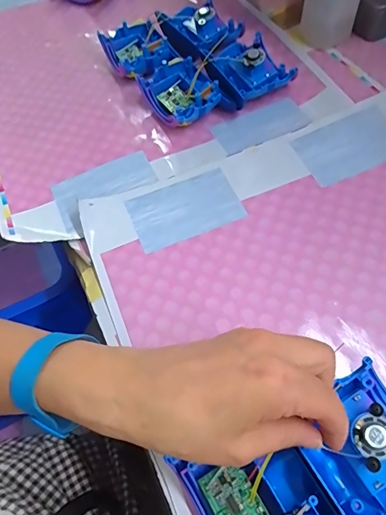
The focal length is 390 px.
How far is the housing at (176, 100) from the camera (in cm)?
46.3
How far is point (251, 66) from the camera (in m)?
0.45
